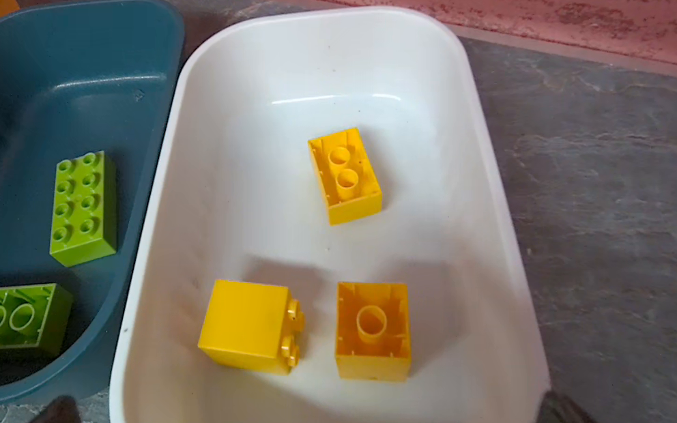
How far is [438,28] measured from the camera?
0.26 metres

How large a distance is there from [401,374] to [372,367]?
14mm

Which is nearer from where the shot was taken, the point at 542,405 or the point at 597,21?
the point at 542,405

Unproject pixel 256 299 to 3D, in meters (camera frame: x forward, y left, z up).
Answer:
(0.225, 0.040, -0.039)

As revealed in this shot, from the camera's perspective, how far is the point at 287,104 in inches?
12.49

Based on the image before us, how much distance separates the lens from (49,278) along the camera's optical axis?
0.27 meters

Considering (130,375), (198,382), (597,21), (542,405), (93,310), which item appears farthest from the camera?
(597,21)

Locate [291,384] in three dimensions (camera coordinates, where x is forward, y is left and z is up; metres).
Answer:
(0.238, 0.025, -0.079)

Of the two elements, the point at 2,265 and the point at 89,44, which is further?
the point at 89,44

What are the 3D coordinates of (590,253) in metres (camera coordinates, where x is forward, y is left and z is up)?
(0.265, -0.135, -0.019)

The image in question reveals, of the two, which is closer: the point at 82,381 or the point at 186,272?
the point at 82,381

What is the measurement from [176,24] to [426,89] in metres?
0.17

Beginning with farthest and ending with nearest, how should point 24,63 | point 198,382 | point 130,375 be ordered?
point 24,63 > point 198,382 > point 130,375

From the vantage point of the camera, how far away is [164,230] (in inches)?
8.65

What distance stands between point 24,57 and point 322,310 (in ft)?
0.92

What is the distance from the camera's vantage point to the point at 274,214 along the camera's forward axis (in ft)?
0.93

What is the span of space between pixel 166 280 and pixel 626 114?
0.963 ft

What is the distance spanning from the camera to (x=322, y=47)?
11.45 inches

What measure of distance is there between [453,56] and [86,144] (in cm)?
25.8

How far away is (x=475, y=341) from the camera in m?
0.23

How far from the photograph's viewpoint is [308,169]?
298 mm

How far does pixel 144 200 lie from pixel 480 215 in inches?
6.34

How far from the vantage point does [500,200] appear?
0.679ft
